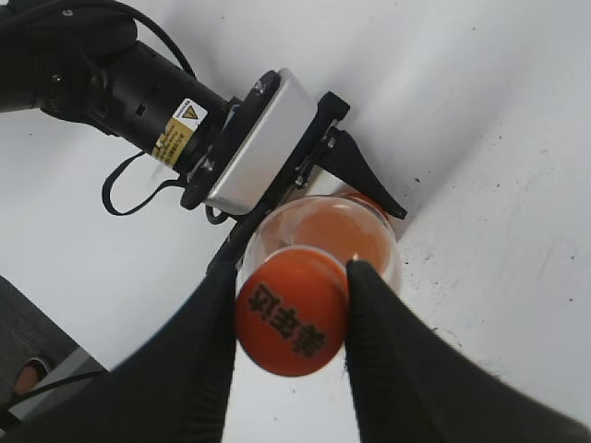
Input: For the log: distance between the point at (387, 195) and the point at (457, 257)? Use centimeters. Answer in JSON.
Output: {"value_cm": 8}
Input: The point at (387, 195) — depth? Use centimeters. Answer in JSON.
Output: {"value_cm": 30}
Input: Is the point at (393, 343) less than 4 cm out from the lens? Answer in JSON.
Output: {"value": false}
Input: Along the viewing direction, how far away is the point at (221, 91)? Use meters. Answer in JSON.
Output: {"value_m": 0.37}
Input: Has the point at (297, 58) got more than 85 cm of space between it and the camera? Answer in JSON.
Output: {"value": false}
